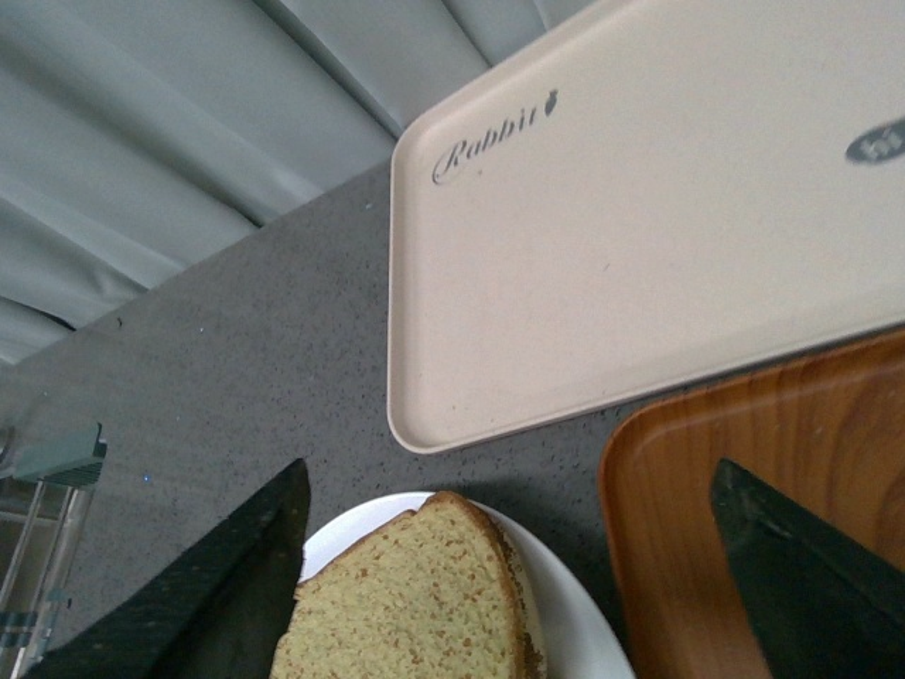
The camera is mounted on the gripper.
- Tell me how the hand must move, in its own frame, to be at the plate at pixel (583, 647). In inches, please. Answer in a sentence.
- For the jaws to reach the plate at pixel (583, 647), they need to travel 1.5 inches right, 4.7 inches down and 1.6 inches forward.
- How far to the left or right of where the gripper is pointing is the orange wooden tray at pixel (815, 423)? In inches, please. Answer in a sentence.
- To be in line with the orange wooden tray at pixel (815, 423), the fingertips should slide 4.9 inches right.
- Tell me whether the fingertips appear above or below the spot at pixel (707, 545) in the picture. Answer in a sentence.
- The fingertips appear above the spot at pixel (707, 545) in the picture.
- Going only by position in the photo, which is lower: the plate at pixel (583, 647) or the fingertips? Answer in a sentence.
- The plate at pixel (583, 647) is lower in the photo.
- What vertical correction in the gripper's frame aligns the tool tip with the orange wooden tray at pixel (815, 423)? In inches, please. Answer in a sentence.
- The up/down offset of the orange wooden tray at pixel (815, 423) from the tool axis, in the tool frame, is 2.3 inches down.
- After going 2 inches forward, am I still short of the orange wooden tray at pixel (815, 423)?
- Yes.
